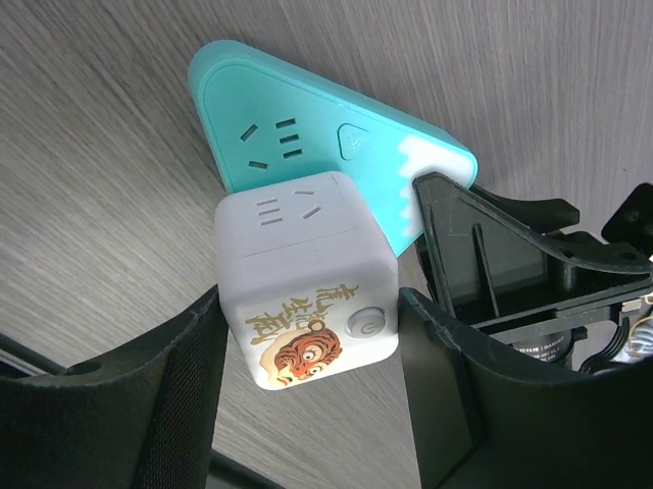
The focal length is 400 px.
From this vantage point, how far off is point (x=299, y=89) (centimetres)? No need to be exact. Use a full sentence.
Answer:
From the viewpoint of this photo, point (x=299, y=89) is 15 centimetres away.
Let me know the depth of point (x=542, y=402). Measure in centimetres. No need to be exact. Tell me briefly.
Answer:
The camera is separated from point (x=542, y=402) by 5 centimetres.
Along the viewing direction, how far away is point (x=435, y=397) (centimetres)? No need to be exact. Tell me briefly.
Answer:
The camera is separated from point (x=435, y=397) by 10 centimetres.
When you look at this picture and think about how far things are from the camera, which would you say is nearer, point (x=399, y=115) or point (x=563, y=341)? Use a full sentence.
Answer:
Between point (x=399, y=115) and point (x=563, y=341), the lens is nearest to point (x=399, y=115).
distance camera point (x=287, y=67)
Measure in centimetres. No need to be exact. Use a full sentence.
Answer:
The distance from the camera to point (x=287, y=67) comes out to 15 centimetres.
Estimate the distance from the camera to point (x=290, y=234). Measure in centimetres. No need to be exact. Tell me briefly.
Answer:
The z-distance from the camera to point (x=290, y=234) is 14 centimetres.
